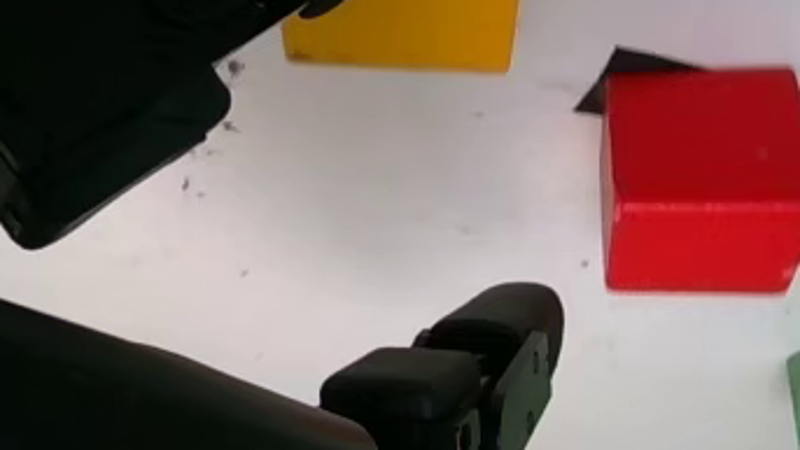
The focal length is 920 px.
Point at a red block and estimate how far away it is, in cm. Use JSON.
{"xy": [707, 180], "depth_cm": 23.1}
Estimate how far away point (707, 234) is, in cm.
23.7
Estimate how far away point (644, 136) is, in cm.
24.5
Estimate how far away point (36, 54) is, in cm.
8.3
